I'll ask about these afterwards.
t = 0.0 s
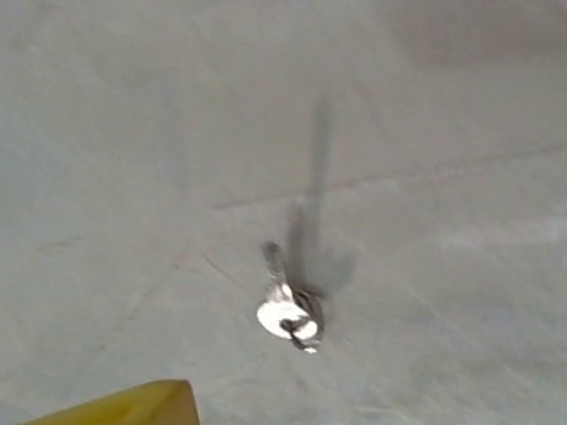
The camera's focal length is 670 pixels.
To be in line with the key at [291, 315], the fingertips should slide 2.5 centimetres to the left.
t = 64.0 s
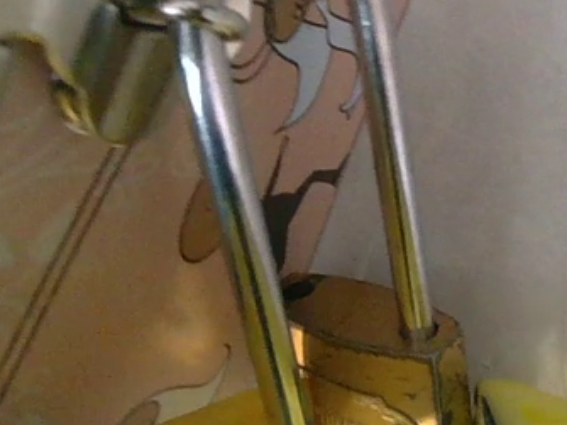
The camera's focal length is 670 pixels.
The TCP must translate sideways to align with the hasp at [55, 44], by 2.7 centimetres to the left.
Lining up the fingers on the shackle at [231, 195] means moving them 1.6 centimetres to the left and 4.2 centimetres up.
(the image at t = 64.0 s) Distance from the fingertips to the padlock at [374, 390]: 1.2 centimetres.
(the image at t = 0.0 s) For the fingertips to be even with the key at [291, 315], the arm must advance 6.8 centimetres.
